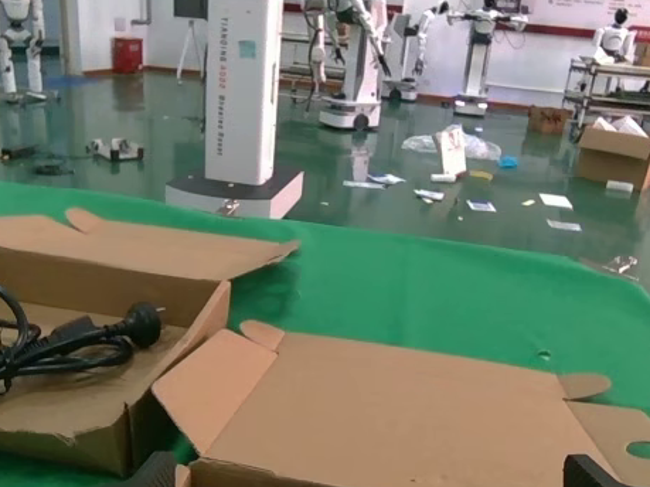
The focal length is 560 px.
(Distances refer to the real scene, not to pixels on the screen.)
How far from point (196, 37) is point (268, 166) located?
4991mm

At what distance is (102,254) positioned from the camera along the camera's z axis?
0.541 m

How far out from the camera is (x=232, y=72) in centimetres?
245.3

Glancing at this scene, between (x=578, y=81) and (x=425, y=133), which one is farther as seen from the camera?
(x=578, y=81)

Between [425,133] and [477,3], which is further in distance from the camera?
[477,3]

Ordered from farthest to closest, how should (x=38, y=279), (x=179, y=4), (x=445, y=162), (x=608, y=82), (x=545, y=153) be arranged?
1. (x=179, y=4)
2. (x=608, y=82)
3. (x=545, y=153)
4. (x=445, y=162)
5. (x=38, y=279)

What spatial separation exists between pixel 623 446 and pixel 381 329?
22.5 centimetres

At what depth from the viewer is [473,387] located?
437mm

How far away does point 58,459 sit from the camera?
1.087 feet

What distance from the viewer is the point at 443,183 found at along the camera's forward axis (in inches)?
157.56

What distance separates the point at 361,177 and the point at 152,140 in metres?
1.712

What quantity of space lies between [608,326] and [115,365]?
48.5 cm

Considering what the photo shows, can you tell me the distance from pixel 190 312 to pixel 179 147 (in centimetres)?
395.5

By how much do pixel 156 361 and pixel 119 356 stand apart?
0.100 ft

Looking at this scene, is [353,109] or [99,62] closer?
[353,109]

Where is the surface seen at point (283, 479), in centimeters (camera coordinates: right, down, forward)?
(-2.1, 12.3, 28.9)

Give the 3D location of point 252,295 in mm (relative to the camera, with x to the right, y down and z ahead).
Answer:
(-74, 53, 576)

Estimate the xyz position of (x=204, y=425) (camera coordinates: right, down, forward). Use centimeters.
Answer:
(-7.0, 10.6, 32.5)

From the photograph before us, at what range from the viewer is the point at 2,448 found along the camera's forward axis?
1.086ft

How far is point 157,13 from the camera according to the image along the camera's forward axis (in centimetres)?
691.7

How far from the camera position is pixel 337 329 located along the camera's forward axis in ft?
1.749

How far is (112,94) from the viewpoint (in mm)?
6010

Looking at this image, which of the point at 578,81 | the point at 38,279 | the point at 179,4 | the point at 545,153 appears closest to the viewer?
the point at 38,279
